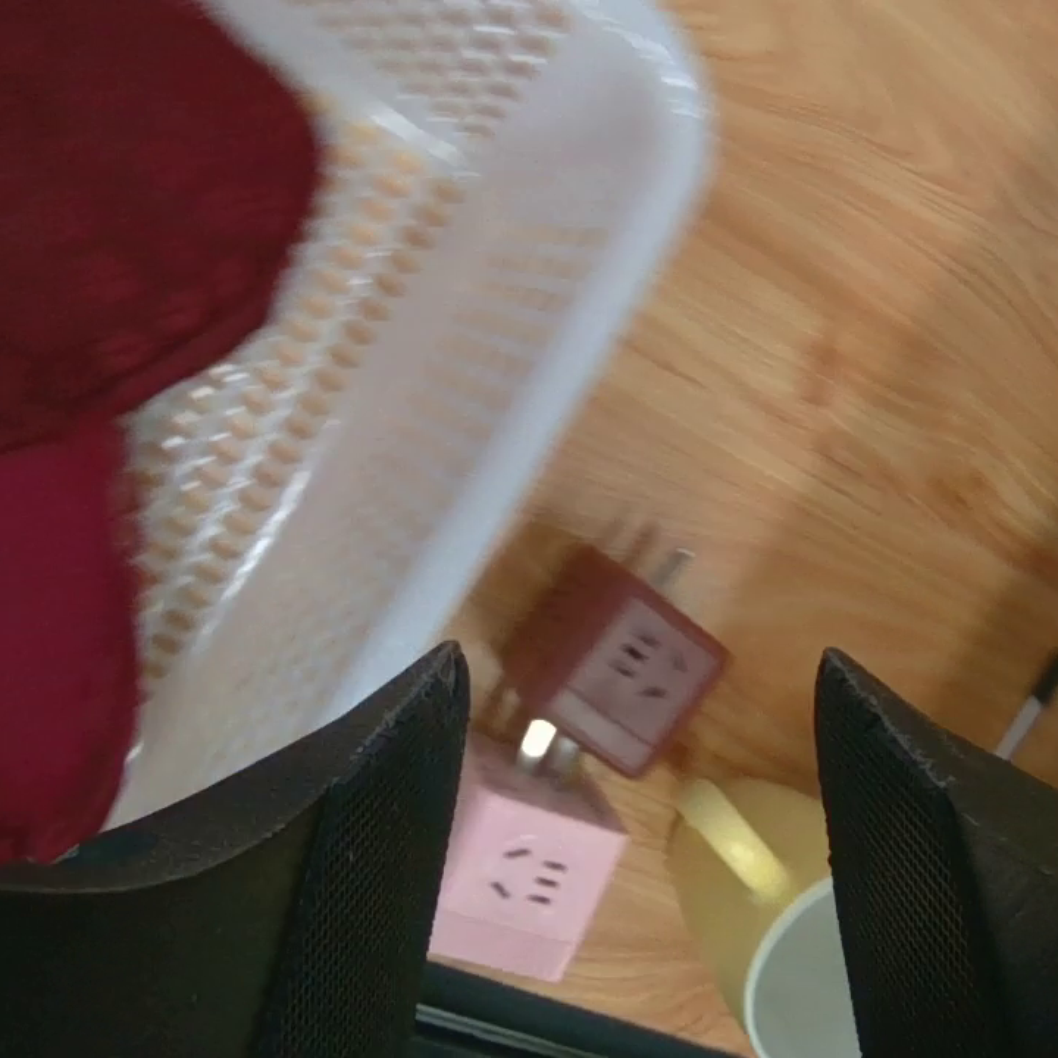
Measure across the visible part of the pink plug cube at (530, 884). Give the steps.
Actual size ≈ 7.6 cm
Opposite edges: (513, 975), (555, 754)
Apparent size = √((555 − 513)² + (975 − 754)²) = 225 px
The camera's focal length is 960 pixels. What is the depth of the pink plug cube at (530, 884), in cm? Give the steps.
Depth = focal length × actual size ÷ apparent size = 960 × 7.6 ÷ 225 = 32.4 cm
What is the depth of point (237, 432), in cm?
32.0
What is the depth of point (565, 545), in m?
0.363
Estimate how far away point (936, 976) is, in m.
0.084
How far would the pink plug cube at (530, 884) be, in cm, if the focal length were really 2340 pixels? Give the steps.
Depth = focal length × actual size ÷ apparent size = 2340 × 7.6 ÷ 225 = 79.0 cm
